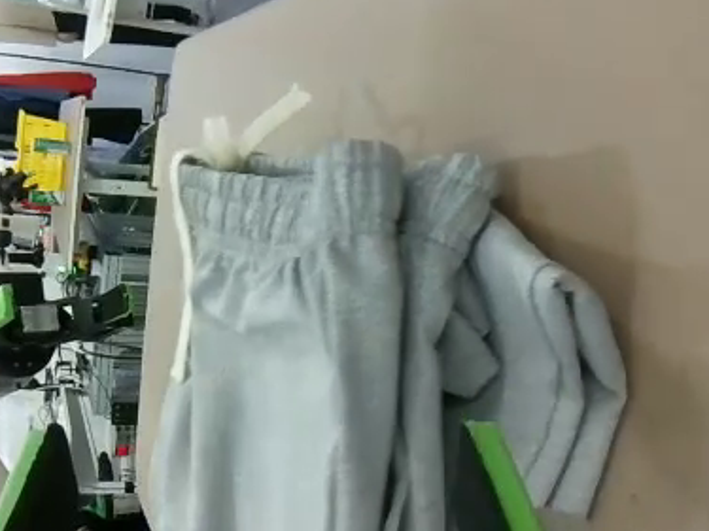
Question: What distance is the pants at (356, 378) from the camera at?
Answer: about 221mm

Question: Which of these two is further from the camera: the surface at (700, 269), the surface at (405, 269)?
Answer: the surface at (405, 269)

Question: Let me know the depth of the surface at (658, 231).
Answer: about 190mm

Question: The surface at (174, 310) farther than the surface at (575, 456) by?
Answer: about 459mm

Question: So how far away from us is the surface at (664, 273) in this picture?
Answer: about 188mm

